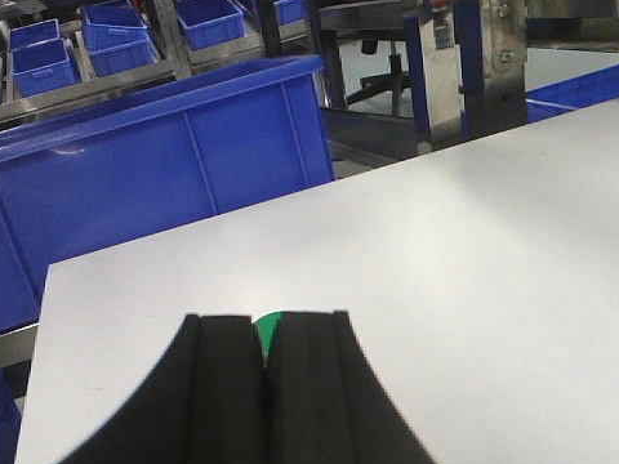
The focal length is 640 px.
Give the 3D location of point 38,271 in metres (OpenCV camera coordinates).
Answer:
(-0.259, 0.038, 0.598)

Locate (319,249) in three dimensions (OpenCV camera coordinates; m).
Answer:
(0.008, 0.014, 0.527)

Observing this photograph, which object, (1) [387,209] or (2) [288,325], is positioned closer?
(2) [288,325]

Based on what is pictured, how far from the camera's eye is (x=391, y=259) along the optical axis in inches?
19.39

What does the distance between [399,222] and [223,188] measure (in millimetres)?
187

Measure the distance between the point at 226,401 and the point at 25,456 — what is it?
0.349 m

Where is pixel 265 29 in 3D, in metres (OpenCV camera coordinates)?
(-0.089, -0.408, 1.258)

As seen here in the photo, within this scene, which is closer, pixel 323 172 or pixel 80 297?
pixel 80 297

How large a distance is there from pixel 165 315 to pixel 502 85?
0.454 meters

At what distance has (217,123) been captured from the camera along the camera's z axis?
60.8 cm

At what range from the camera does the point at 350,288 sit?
0.470 m

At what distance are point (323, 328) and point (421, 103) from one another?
60.1 cm

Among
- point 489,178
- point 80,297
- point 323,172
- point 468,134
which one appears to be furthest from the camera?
point 468,134

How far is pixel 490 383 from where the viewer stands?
361 millimetres

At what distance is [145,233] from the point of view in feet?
2.032

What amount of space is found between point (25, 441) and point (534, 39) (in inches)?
23.93

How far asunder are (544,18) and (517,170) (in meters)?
0.192

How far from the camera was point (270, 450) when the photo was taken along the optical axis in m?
0.081

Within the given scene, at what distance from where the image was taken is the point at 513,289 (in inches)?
17.01

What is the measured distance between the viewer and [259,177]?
0.640m

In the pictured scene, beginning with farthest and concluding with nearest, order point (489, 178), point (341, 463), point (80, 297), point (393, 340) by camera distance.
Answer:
point (489, 178) → point (80, 297) → point (393, 340) → point (341, 463)

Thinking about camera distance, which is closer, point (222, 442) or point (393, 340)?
point (222, 442)

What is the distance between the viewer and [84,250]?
0.606 metres
